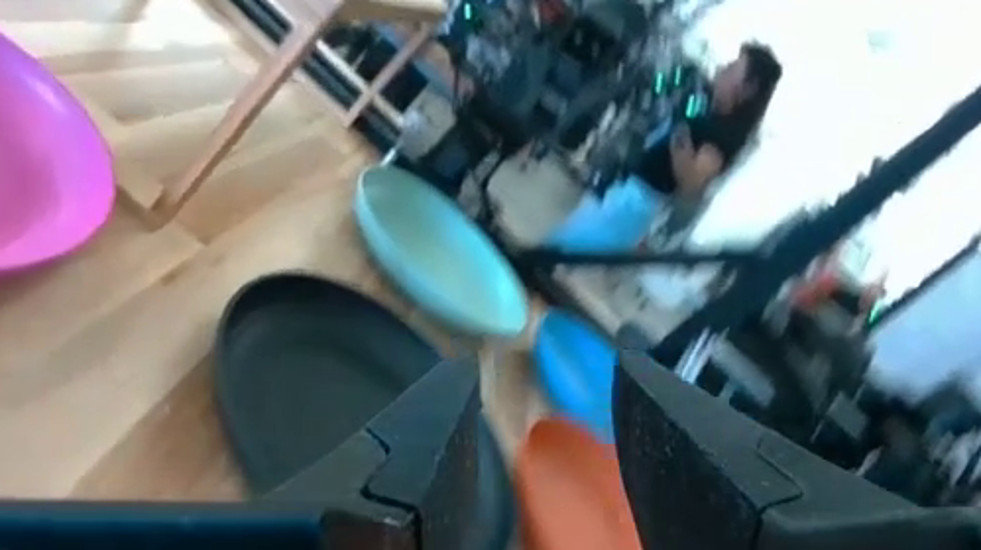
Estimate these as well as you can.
lateral delta fingertips to the orange plate at (582, 545)
Report lengths in centimetres.
Answer:
4.7 cm to the right
Does the black plate at (321, 354) lie closer than 60 cm to the tips of the claw? Answer yes or no.
Answer:
Yes
Find how much the orange plate at (582, 545) is above or below the end effector axis, per the wrist camera. Report lengths in centimetres.
Answer:
27.3 cm down
